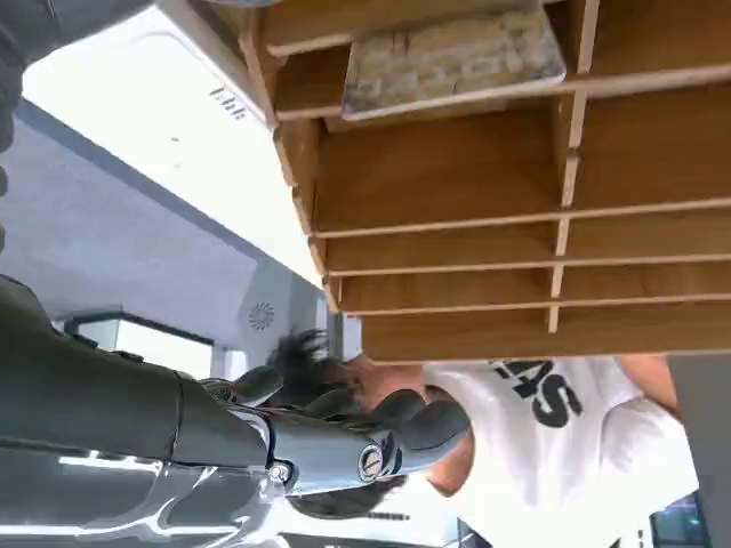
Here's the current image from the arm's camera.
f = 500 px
How far away from the viewer does point [706, 186] sit? [m] Tell me briefly.
It's about 0.182 m away.
Depth of point [714, 400] from the viewer? [m] Tell me briefly.
It's about 0.332 m away.
Report the depth value at point [493, 153]. [m] Tell me briefly.
I'd estimate 0.209 m.
How far off is point [704, 136] from whoever took this picture? [m] Tell me briefly.
It's 0.191 m away.
Please report the distance between the lens and point [352, 259]. [m] Tell me briefly.
The camera is 0.223 m from point [352, 259].
what's the real distance point [714, 400] to point [499, 248]
[m] Tell me briefly.
Approximately 0.228 m.
